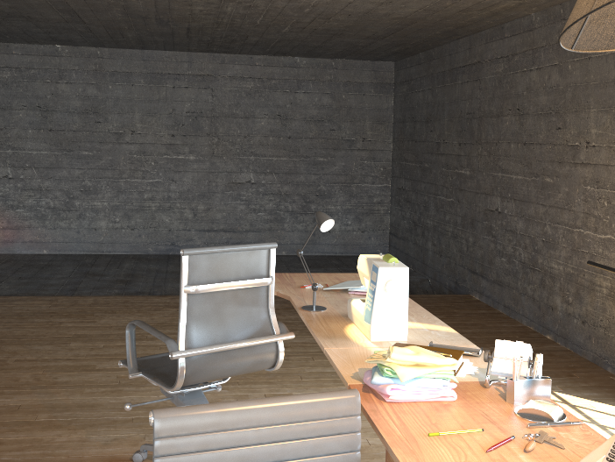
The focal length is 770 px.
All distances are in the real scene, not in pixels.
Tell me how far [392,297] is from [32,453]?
1.89 metres

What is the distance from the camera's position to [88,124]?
9.64 metres

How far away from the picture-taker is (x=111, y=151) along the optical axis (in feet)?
31.9

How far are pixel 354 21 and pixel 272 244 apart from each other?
412 centimetres

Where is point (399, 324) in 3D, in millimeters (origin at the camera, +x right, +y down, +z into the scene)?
(327, 328, 2774)

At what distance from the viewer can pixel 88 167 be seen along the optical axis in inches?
382

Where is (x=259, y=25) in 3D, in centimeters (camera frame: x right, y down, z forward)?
(-46, -196, 725)

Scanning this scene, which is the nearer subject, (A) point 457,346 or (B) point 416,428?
(B) point 416,428

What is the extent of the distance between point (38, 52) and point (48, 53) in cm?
13

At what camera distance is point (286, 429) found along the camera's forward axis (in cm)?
178

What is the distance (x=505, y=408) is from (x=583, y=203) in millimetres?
3608

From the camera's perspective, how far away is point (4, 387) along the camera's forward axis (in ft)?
14.7

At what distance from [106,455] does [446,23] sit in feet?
15.6

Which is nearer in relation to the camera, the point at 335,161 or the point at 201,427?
the point at 201,427

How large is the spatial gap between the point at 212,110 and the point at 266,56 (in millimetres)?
990

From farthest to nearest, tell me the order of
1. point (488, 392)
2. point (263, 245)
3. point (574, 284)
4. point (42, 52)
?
point (42, 52) → point (574, 284) → point (263, 245) → point (488, 392)

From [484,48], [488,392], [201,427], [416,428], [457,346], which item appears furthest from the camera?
[484,48]

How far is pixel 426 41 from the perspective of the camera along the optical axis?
26.3 feet

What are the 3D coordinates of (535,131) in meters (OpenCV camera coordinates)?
(1.81, -0.79, 6.08)

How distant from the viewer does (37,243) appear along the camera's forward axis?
9.72 metres

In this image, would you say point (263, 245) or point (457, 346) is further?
point (263, 245)

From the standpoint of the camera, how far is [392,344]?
8.98 ft

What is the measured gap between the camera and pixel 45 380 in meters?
4.61
